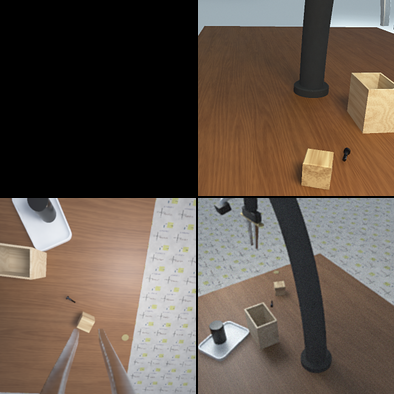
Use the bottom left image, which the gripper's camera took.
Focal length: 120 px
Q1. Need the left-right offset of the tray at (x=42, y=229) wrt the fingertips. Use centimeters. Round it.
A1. 12cm left, approximately.

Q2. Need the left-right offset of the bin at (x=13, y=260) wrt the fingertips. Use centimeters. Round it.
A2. 20cm left, approximately.

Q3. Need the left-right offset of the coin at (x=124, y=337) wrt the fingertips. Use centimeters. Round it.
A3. 12cm right, approximately.

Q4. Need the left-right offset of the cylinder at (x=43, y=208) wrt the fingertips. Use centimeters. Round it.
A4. 9cm left, approximately.

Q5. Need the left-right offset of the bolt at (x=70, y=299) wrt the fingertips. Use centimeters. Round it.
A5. 5cm left, approximately.

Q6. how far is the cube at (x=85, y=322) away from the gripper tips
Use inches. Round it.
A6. The fingertips are 8in from the cube at (x=85, y=322).

